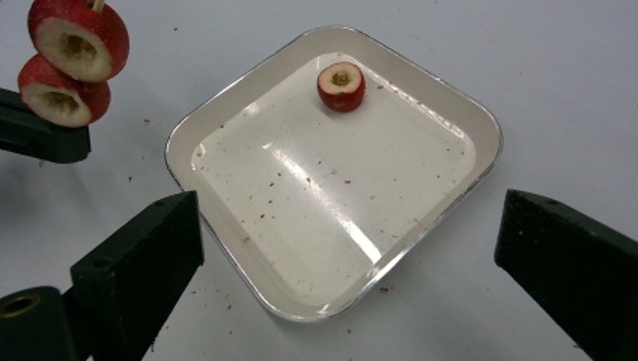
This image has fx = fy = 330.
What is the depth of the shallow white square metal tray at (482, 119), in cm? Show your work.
True size ≈ 15.2 cm
Opposite edges: (220, 246), (446, 83)
Size in the image = sqrt((446 - 220)^2 + (246 - 83)^2) = 279 px
Distance = focal length * true size / size in the image = 330 * 15.2 / 279 = 18.0 cm
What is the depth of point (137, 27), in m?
0.295
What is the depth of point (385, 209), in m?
0.173
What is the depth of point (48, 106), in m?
0.135
